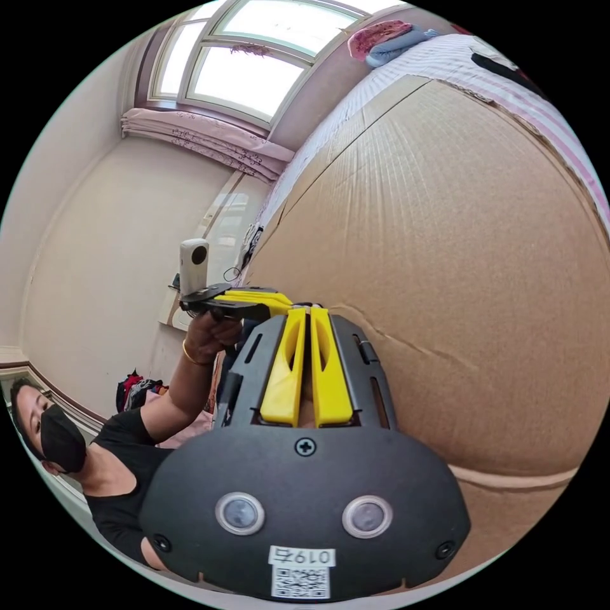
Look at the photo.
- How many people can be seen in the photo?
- One person
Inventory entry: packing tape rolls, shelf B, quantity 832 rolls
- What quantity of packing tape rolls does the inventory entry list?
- 832 rolls
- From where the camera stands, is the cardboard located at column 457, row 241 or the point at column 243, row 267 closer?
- The cardboard located at column 457, row 241
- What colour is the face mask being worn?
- The face mask is black.
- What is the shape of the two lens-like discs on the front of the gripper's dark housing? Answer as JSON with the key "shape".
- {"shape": "round"}
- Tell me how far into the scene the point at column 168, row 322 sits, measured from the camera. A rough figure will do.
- 148cm
